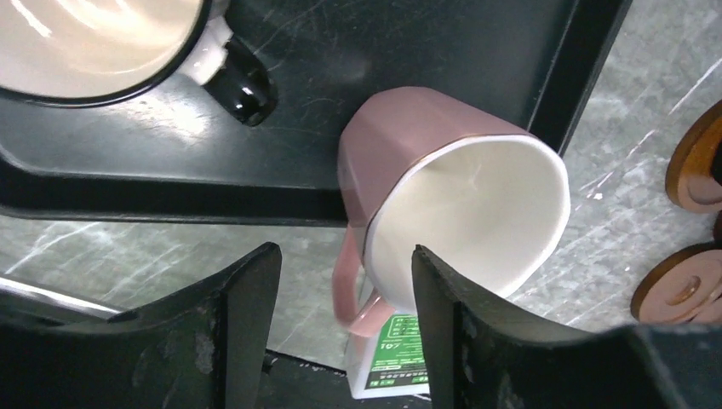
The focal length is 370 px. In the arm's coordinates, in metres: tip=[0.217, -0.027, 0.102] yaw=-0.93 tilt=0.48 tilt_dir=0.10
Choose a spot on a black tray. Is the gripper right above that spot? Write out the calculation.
Black tray: at (151, 158)
Spot straight below the gripper: (311, 166)
Offset right in the image ~ -0.090 m
Offset up in the image ~ 0.013 m
Image right, in the arm's axes = (cos(yaw), sin(yaw)) = (cos(-0.93), sin(-0.93)) = (0.598, -0.802)
Image up, in the arm's axes = (-sin(yaw), cos(yaw)) = (0.802, 0.598)
Move = offset right * image right + offset up * image up = -0.090 * (0.598, -0.802) + 0.013 * (0.802, 0.598) = (-0.043, 0.080) m
New position = tip + move = (0.217, -0.027) + (-0.043, 0.080) = (0.174, 0.053) m
Length of the move = sqrt((-0.043)**2 + 0.080**2) = 0.091 m
Lined up (within 0.02 m)? 0.091 >= 0.02, so no
